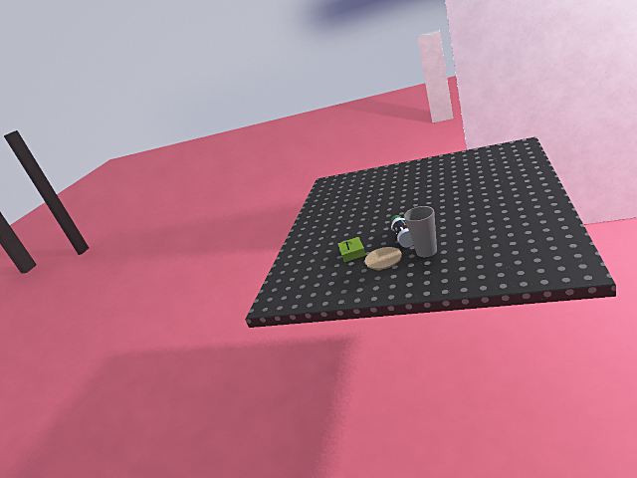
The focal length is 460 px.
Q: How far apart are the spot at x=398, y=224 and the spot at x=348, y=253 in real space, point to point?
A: ~0.15 metres
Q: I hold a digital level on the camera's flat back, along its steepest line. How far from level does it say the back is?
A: ~63°
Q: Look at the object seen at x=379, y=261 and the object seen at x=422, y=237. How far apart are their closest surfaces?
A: ~0.04 metres
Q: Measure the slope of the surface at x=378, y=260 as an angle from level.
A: ~0°
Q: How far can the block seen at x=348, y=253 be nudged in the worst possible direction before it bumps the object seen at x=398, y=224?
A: ~0.09 metres
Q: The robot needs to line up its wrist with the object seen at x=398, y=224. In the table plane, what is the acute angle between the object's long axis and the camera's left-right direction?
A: ~84°
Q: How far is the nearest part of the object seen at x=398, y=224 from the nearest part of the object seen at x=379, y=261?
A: ~0.01 metres
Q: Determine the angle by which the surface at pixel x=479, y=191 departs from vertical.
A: ~90°
